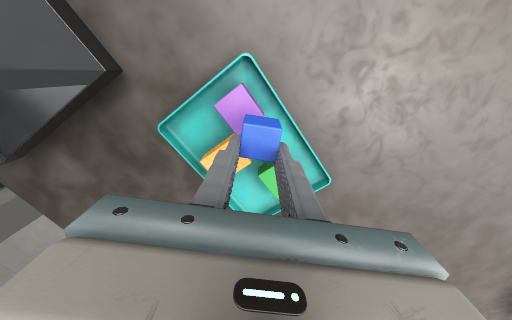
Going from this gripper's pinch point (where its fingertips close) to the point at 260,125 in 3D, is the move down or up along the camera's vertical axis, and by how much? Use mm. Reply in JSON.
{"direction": "up", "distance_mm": 20}

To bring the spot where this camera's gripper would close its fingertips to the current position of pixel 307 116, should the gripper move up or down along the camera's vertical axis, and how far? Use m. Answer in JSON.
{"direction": "up", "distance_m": 0.050}

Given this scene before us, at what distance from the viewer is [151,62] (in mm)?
248

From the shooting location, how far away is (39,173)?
320mm

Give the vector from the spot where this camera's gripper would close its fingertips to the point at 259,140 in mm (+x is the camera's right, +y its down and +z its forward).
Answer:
(1, -7, -26)

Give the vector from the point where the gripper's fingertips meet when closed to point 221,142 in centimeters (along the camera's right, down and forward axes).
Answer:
(-5.3, -1.4, 7.6)

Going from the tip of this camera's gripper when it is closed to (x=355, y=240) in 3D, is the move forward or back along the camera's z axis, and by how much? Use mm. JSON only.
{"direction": "back", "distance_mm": 134}

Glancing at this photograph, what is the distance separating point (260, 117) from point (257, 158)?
0.04 meters

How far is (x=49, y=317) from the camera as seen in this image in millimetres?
39

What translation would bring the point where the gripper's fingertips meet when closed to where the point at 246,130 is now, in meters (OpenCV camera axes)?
(-0.011, -0.016, -0.030)

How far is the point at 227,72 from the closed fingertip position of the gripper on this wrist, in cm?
11.5

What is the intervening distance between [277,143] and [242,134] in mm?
35

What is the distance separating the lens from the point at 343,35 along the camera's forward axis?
0.23 m

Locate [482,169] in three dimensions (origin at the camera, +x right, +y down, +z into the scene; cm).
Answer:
(36.0, 1.5, 30.3)

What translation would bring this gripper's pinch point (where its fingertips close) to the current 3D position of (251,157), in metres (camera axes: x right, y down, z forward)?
(-0.006, 0.009, -0.018)

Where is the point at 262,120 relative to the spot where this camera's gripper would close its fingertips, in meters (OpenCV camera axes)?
(0.005, -0.028, -0.015)

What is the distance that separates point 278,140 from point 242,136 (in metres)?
0.03

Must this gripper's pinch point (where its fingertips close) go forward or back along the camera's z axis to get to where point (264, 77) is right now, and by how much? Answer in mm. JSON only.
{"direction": "forward", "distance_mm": 25}

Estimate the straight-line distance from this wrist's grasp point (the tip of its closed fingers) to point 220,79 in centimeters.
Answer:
11.4

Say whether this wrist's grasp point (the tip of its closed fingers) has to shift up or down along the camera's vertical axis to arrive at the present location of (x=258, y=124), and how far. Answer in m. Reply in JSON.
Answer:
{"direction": "up", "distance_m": 0.021}
